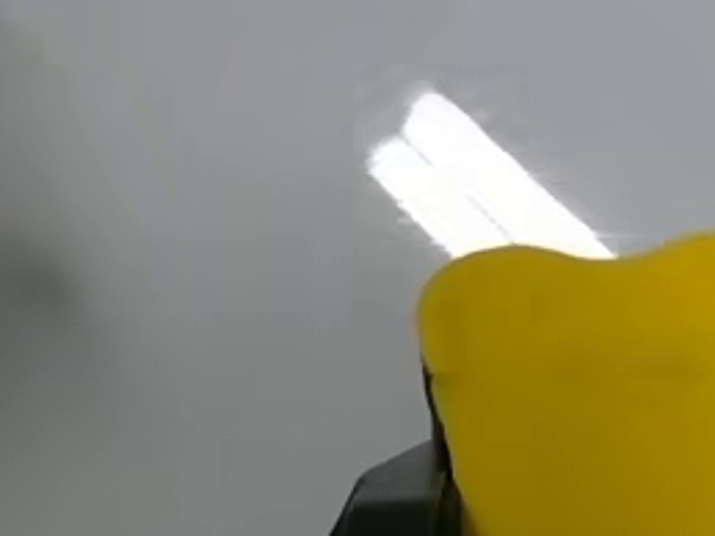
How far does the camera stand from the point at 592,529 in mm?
79

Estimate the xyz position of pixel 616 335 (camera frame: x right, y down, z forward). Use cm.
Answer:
(2.1, 0.5, 8.7)

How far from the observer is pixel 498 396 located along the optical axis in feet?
0.281

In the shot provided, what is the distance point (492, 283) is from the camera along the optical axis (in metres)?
0.092

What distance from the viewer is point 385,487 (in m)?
0.087

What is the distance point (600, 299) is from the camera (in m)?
0.089

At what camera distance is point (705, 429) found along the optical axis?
8.2cm

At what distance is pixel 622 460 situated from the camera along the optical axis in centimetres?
8.1

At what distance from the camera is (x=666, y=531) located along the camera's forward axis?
0.079 meters

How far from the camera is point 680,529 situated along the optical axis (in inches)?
3.10
